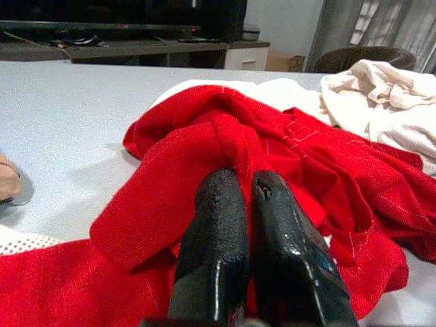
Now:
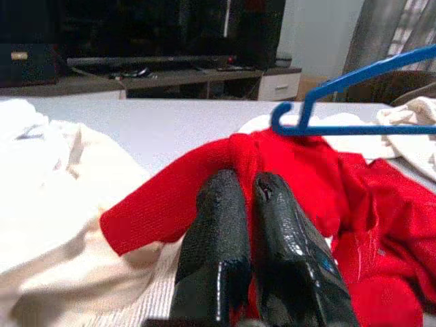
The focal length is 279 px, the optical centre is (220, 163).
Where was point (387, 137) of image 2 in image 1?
[325, 105]
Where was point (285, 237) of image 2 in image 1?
on the gripper
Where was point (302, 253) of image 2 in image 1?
on the gripper
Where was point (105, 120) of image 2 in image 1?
[4, 83]
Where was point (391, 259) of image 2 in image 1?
hidden
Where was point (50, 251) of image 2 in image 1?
out of view
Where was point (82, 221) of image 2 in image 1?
out of view
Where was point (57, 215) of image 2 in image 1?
out of view
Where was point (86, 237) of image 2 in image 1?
out of view
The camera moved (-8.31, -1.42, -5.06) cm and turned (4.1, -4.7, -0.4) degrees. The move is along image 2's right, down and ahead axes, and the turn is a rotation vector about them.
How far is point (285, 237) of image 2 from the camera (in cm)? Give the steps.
Same point in image 1: it moves with the camera, so can't triangulate
Estimated depth ~ 6.3 cm
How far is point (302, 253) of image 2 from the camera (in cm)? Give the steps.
Same point in image 1: it moves with the camera, so can't triangulate
Estimated depth ~ 6.0 cm
